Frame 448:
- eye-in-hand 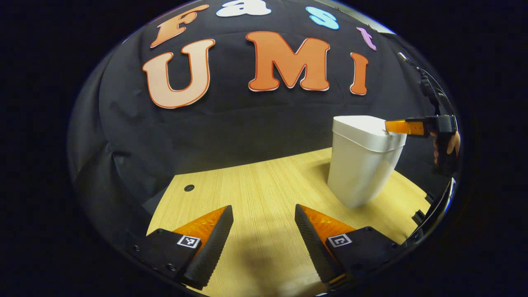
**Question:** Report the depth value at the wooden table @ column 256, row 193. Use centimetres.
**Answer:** 45.3 cm

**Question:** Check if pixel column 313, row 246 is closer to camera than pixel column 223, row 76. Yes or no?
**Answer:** yes

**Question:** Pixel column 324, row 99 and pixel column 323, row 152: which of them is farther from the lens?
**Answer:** pixel column 323, row 152

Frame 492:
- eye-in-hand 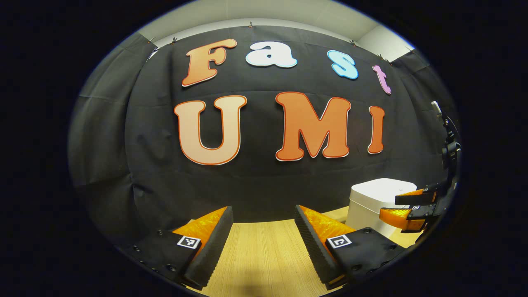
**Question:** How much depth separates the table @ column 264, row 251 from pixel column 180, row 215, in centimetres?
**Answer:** 15.1 cm

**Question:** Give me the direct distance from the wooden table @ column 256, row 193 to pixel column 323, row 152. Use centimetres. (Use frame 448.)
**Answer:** 46.2 cm

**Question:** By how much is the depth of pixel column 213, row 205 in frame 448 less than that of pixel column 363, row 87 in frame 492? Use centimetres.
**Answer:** 9.6 cm

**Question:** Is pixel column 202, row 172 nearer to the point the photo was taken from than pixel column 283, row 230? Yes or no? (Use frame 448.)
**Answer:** no

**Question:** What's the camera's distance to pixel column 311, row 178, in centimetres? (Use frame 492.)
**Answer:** 55.8 cm

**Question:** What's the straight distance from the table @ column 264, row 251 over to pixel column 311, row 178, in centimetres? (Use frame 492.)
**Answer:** 41.1 cm

